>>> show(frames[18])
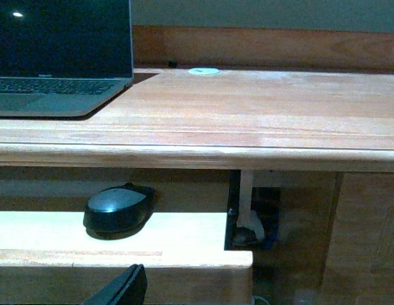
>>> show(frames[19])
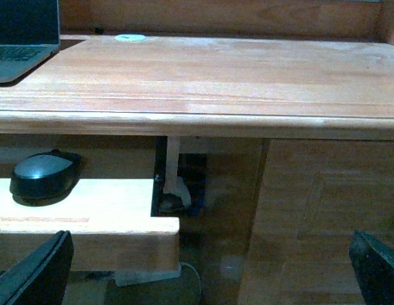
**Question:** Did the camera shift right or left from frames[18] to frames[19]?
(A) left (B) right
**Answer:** B

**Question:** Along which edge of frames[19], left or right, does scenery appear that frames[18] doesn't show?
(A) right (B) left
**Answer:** A

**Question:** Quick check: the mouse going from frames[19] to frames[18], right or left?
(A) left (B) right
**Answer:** B

